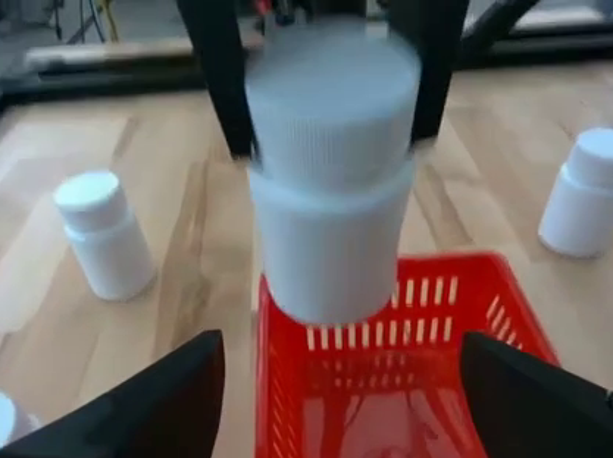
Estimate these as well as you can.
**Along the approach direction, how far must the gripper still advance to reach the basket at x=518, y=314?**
8.2 centimeters

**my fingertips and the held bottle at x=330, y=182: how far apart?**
4.0 centimeters

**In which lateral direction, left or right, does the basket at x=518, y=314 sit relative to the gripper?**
Right

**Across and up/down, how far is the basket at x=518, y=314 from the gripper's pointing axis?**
8.0 centimeters to the right, 3.0 centimeters down

